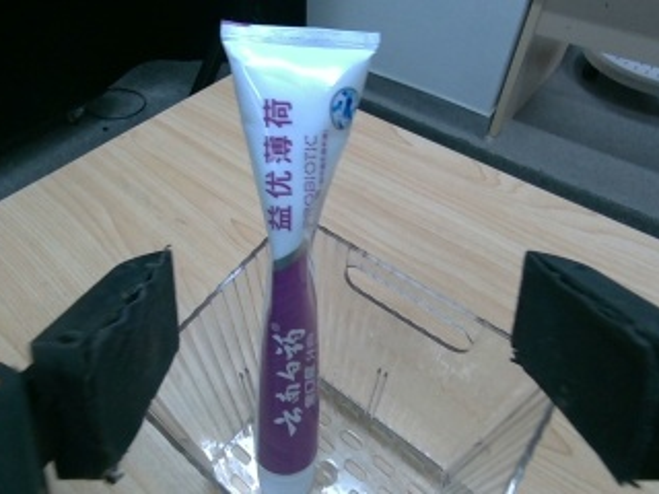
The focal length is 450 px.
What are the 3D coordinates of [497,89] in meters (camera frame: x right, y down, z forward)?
(0.485, -0.457, 1.317)

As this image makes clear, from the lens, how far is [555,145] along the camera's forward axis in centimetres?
138.8

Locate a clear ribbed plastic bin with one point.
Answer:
[406,309]

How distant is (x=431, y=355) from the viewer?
17.4 cm

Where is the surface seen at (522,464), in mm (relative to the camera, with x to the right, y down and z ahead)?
(52, 59, 123)

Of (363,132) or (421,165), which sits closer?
(421,165)

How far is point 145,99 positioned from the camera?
1.532m

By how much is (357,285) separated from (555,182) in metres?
1.271

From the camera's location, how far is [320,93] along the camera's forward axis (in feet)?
0.416

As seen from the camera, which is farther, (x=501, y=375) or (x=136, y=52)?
(x=136, y=52)

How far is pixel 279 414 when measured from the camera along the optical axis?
0.171 meters

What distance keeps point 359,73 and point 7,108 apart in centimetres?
144.3

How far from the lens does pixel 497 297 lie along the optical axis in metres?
0.295

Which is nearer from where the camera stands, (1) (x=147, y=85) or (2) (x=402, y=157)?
(2) (x=402, y=157)

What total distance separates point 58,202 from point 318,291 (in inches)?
10.29

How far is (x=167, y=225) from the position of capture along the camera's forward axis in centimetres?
32.8

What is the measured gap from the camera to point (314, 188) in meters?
0.135

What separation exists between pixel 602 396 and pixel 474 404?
0.364ft
